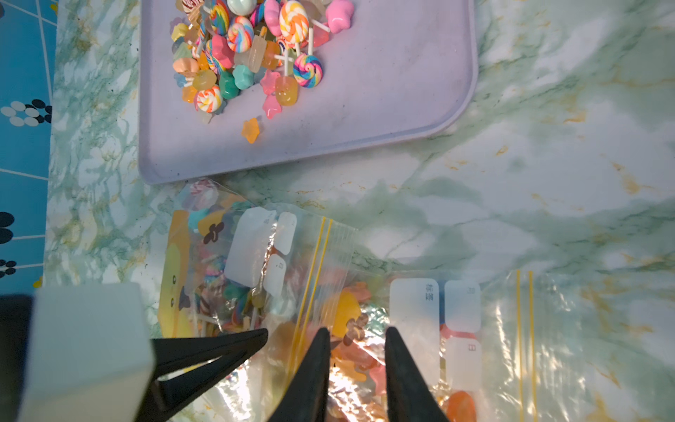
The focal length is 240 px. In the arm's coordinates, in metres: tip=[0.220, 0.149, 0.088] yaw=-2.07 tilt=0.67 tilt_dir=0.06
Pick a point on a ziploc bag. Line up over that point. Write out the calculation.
Ziploc bag: pixel (483, 350)
Spot straight below the gripper: (387, 302)
Error right in the picture ~ 0.053 m
Error up in the picture ~ -0.021 m
Picture right, in the arm's axes = (cos(yaw), sin(yaw)) = (cos(-2.07), sin(-2.07)) = (-0.479, -0.878)
Picture up, in the arm's axes = (-sin(yaw), cos(yaw)) = (0.878, -0.479)
Move = error right * picture right + error up * picture up = 0.053 * (-0.479, -0.878) + (-0.021) * (0.878, -0.479) = (-0.044, -0.036) m
Target = tip + move = (0.220, 0.149) + (-0.044, -0.036) = (0.176, 0.113) m
Distance to move = sqrt((-0.044)**2 + (-0.036)**2) = 0.057 m
Already lined up (within 0.02 m)? 0.057 >= 0.02, so no
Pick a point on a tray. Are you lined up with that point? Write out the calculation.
Tray: pixel (394, 90)
Spot straight below the gripper: (387, 302)
Error right in the picture ~ 0.002 m
Error up in the picture ~ 0.138 m
Picture right, in the arm's axes = (cos(yaw), sin(yaw)) = (cos(-2.07), sin(-2.07)) = (-0.479, -0.878)
Picture up, in the arm's axes = (-sin(yaw), cos(yaw)) = (0.878, -0.479)
Move = error right * picture right + error up * picture up = 0.002 * (-0.479, -0.878) + 0.138 * (0.878, -0.479) = (0.120, -0.068) m
Target = tip + move = (0.220, 0.149) + (0.120, -0.068) = (0.340, 0.081) m
Distance to move = sqrt(0.120**2 + (-0.068)**2) = 0.138 m
Lined up (within 0.02 m)? 0.138 >= 0.02, so no
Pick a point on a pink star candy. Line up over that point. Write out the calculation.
Pink star candy: pixel (272, 109)
Spot straight below the gripper: (387, 302)
Error right in the picture ~ -0.111 m
Error up in the picture ~ 0.146 m
Picture right, in the arm's axes = (cos(yaw), sin(yaw)) = (cos(-2.07), sin(-2.07)) = (-0.479, -0.878)
Picture up, in the arm's axes = (-sin(yaw), cos(yaw)) = (0.878, -0.479)
Move = error right * picture right + error up * picture up = -0.111 * (-0.479, -0.878) + 0.146 * (0.878, -0.479) = (0.181, 0.028) m
Target = tip + move = (0.220, 0.149) + (0.181, 0.028) = (0.401, 0.177) m
Distance to move = sqrt(0.181**2 + 0.028**2) = 0.183 m
Already lined up (within 0.02 m)? 0.183 >= 0.02, so no
